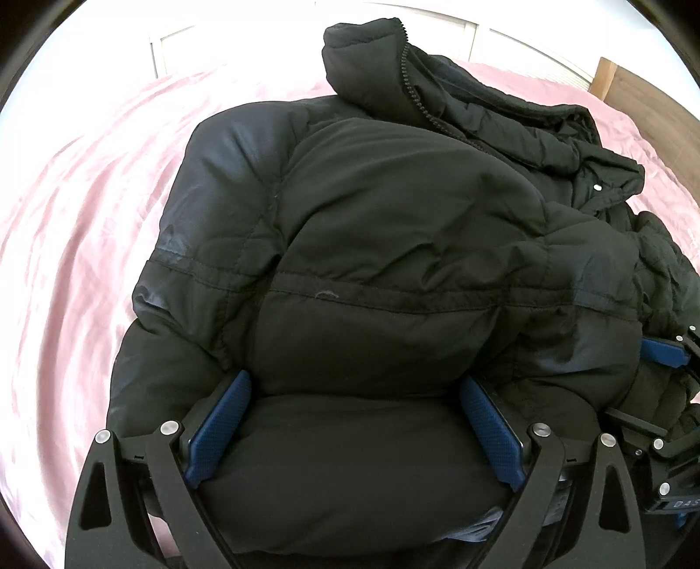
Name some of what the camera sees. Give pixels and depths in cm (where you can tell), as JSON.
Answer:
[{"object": "black puffer jacket", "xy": [393, 245], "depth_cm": 9.3}, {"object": "wooden headboard", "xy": [656, 101]}, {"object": "pink bed sheet", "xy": [79, 227]}]

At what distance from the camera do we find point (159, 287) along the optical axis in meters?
0.100

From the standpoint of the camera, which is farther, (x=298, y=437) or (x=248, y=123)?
(x=248, y=123)

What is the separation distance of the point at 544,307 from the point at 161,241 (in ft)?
0.582

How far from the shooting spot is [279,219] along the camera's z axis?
10.9 centimetres

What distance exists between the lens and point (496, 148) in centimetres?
19.8

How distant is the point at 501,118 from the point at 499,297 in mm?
236

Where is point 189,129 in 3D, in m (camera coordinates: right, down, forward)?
(-0.196, -0.201, 0.233)

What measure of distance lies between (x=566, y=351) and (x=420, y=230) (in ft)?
0.276

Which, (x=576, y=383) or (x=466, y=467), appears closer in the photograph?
(x=466, y=467)

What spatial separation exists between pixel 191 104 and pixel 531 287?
0.486 metres

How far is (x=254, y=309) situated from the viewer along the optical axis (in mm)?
104

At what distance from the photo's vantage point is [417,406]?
9.9cm

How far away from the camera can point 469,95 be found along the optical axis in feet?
0.653

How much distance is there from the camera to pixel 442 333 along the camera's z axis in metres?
0.090

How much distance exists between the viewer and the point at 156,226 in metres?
0.156

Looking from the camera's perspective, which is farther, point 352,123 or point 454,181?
point 352,123

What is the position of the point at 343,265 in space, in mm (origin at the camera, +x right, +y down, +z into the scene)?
(-3, -11, 95)
